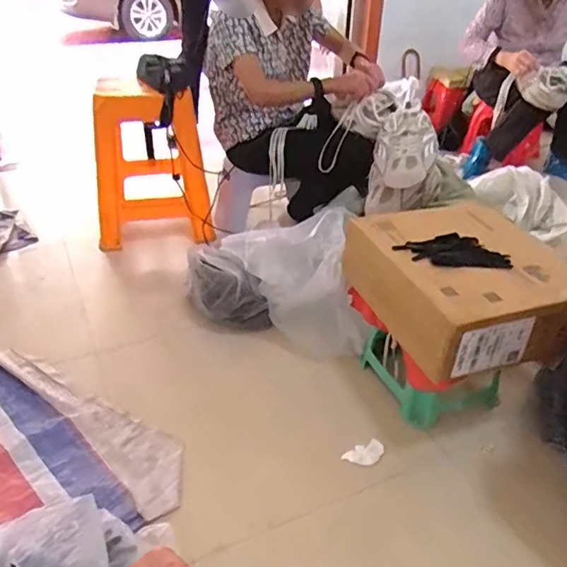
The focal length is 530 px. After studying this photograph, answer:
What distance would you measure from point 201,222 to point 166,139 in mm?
421

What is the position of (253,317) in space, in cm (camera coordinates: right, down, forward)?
(-7.9, 8.8, 139.4)

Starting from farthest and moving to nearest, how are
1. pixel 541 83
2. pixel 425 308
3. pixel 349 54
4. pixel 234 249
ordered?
pixel 541 83, pixel 349 54, pixel 234 249, pixel 425 308

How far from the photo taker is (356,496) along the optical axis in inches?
39.83

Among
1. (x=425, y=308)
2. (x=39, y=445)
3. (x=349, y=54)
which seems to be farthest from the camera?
(x=349, y=54)

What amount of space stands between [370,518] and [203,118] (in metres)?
2.34

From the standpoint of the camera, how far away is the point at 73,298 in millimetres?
1562

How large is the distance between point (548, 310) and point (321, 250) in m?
0.50

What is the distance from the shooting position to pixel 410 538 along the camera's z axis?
933mm

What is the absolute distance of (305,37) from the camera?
1.67m

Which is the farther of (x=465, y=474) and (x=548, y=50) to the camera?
(x=548, y=50)

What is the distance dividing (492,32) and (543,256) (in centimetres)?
159.3

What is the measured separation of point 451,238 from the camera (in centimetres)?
109.8

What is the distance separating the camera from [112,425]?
1132 millimetres

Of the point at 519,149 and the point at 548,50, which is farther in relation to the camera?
the point at 519,149

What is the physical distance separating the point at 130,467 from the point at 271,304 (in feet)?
1.82

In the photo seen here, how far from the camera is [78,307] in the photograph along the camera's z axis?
1.57 m

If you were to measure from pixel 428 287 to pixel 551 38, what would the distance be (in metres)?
1.86

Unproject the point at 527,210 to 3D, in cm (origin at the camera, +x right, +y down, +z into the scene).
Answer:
(84.9, -25.5, 185.7)

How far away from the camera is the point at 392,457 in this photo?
42.73 inches

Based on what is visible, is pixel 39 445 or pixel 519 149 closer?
pixel 39 445

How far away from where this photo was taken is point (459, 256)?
104.2 centimetres

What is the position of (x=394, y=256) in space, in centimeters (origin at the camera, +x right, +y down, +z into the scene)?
(21.0, -5.2, 101.1)
